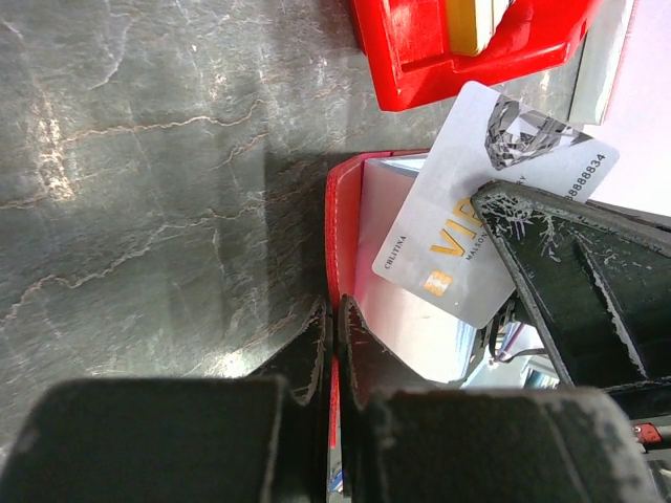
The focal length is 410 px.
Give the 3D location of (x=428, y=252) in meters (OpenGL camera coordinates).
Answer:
(0.034, 0.000, -0.164)

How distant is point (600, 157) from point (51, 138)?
0.154 metres

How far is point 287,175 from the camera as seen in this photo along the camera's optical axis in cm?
16.2

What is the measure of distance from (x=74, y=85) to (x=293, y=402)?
99 mm

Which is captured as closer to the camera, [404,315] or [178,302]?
[178,302]

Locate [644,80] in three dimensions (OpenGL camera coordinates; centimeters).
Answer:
(44.9, 25.6, -60.4)

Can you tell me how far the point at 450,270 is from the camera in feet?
0.539

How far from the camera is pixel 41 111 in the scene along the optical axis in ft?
0.307

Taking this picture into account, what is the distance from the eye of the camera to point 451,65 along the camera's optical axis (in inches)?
5.62

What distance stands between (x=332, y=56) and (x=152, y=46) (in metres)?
0.075

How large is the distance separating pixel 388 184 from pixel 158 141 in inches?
3.58

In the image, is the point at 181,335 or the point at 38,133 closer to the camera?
the point at 38,133

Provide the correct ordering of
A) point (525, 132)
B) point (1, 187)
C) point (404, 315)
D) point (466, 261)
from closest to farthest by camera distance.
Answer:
point (1, 187)
point (525, 132)
point (466, 261)
point (404, 315)

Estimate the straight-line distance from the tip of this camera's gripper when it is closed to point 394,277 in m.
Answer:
0.036

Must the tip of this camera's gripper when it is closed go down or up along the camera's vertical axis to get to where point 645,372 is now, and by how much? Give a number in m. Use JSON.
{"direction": "down", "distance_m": 0.020}

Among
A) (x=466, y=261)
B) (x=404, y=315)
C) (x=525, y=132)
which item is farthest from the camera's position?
(x=404, y=315)

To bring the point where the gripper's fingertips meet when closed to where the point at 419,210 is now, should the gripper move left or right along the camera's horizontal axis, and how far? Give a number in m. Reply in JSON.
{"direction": "right", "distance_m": 0.032}

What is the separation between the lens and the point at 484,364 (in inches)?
19.67

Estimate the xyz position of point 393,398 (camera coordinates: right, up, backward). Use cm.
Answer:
(0.4, -1.2, -3.3)

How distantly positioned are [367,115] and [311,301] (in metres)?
0.091

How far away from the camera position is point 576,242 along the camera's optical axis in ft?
0.442

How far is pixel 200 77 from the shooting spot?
0.399 feet

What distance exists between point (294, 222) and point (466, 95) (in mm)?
81

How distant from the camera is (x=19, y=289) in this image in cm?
10.0

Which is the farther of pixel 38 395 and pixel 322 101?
pixel 322 101

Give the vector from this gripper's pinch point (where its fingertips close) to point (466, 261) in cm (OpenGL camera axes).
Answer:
(5.1, 1.6, -1.2)

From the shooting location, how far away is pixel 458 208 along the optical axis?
0.152m
